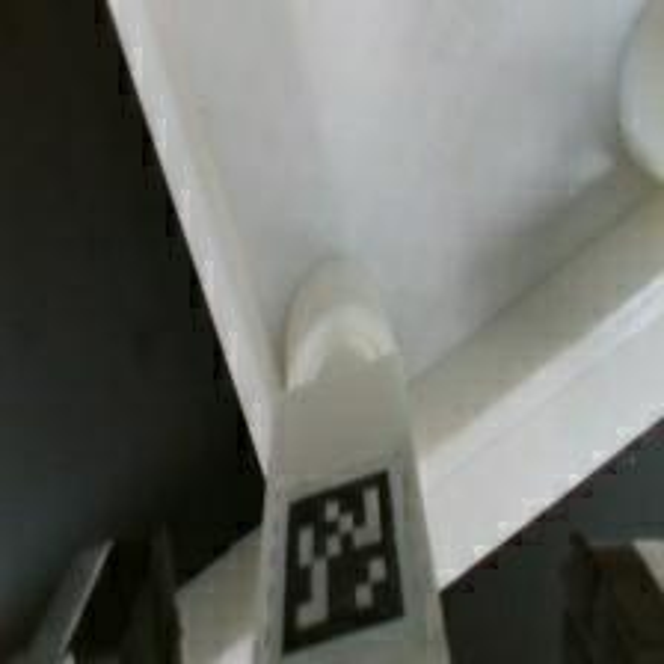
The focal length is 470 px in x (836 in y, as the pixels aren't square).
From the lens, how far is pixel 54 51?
0.13 metres

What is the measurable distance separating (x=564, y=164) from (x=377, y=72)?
2.51 inches

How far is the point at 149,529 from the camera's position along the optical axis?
15.8 cm

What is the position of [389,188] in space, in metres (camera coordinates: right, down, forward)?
(0.017, -0.024, 0.146)

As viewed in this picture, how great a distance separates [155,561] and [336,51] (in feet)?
0.30

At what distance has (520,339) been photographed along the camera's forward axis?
146 mm

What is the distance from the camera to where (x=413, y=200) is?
0.484 feet

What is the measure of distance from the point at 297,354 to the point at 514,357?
0.07m

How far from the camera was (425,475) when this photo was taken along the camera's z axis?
137 millimetres

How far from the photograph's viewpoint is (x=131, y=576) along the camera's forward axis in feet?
0.25

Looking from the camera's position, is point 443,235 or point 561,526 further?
point 561,526

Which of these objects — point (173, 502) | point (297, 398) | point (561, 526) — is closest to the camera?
point (297, 398)

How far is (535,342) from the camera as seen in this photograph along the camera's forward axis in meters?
0.14

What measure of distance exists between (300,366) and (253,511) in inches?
1.97

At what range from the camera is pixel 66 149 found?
13.2 cm

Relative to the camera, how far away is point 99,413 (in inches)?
5.83

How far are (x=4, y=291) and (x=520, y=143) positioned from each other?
0.16m

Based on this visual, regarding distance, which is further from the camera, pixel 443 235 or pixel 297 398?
pixel 443 235

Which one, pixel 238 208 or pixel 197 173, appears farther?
pixel 238 208

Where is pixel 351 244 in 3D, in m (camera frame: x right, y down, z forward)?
(0.005, -0.015, 0.147)

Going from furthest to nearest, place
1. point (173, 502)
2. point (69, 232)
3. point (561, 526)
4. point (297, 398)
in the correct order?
1. point (561, 526)
2. point (173, 502)
3. point (69, 232)
4. point (297, 398)

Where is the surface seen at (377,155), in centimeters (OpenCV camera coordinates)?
(1.3, -3.0, 14.3)

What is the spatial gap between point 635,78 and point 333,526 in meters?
0.13
